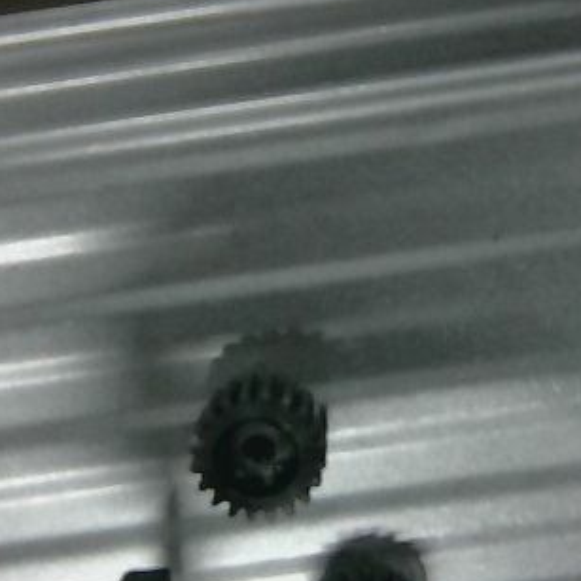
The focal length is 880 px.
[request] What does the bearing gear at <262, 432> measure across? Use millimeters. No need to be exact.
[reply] 20 mm
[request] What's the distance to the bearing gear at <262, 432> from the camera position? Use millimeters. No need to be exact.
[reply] 137 mm
